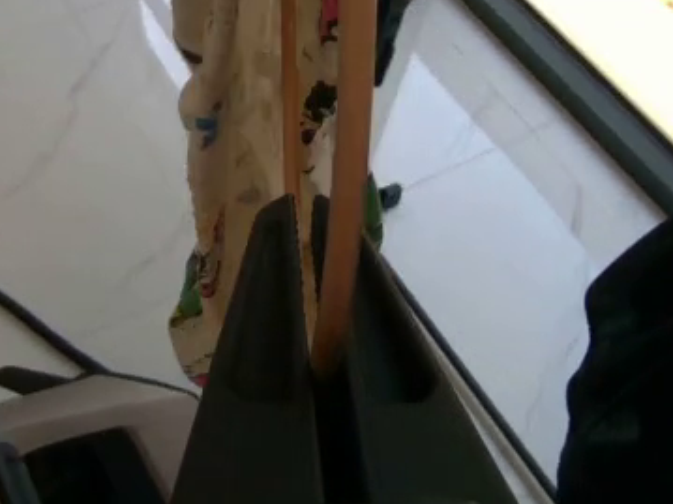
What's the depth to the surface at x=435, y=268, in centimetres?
The depth is 122.6 cm.

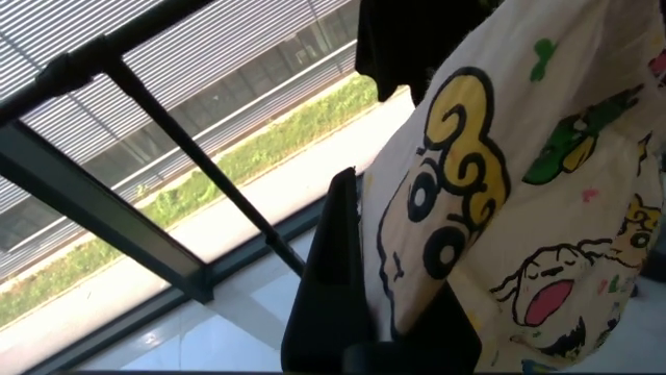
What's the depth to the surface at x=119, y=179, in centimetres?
The depth is 111.9 cm.

